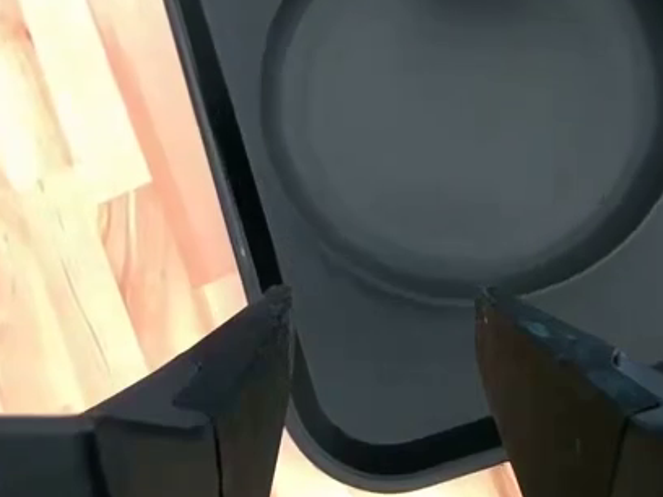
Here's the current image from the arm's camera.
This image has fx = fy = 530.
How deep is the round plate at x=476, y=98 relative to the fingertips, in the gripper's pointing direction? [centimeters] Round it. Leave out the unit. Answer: 25
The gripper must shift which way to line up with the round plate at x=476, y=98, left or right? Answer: right
